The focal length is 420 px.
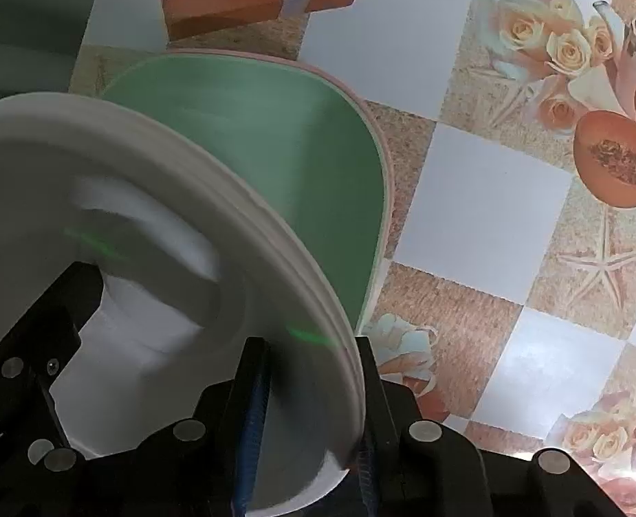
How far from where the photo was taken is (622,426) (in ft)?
0.58

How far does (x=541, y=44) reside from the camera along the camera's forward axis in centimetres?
14.7

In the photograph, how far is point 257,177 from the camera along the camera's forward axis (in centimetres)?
16.2

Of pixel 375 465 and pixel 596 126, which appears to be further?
pixel 596 126

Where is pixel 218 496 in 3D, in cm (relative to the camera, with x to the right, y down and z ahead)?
(-1.7, 4.2, 6.6)

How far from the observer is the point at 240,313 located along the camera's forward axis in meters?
0.12

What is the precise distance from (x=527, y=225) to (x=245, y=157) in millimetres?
121

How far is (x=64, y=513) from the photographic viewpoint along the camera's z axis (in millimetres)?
53

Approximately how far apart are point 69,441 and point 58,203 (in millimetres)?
80

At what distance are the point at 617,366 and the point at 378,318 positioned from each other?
0.13 m

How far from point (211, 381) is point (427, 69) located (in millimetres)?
147

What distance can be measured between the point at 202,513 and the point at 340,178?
0.373ft

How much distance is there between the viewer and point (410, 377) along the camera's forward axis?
194 mm

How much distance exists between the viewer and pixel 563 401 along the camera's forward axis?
0.18 metres

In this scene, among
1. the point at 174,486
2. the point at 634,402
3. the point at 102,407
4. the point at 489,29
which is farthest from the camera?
the point at 634,402

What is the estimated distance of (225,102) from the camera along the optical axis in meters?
0.15

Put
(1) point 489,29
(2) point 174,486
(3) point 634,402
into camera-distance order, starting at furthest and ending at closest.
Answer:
(3) point 634,402 > (1) point 489,29 > (2) point 174,486

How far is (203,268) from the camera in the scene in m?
0.12

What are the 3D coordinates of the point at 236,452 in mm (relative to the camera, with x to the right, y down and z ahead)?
(-15, 37, 74)

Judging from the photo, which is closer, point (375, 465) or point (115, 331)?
point (375, 465)

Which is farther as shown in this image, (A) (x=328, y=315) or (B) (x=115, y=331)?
(B) (x=115, y=331)

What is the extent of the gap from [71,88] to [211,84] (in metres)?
0.11

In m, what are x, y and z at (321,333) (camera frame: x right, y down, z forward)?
(0.001, 0.014, 0.077)
